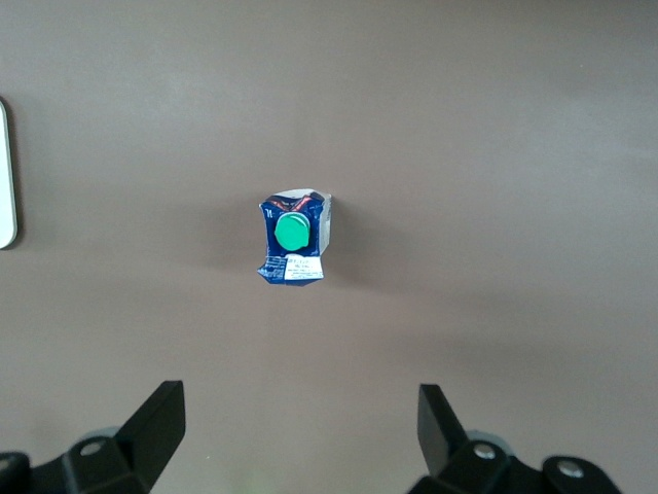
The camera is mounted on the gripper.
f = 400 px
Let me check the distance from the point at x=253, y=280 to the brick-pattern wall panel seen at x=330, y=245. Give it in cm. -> no brick-pattern wall panel in view
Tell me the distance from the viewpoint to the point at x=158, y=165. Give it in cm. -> 54.8
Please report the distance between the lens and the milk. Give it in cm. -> 36.2
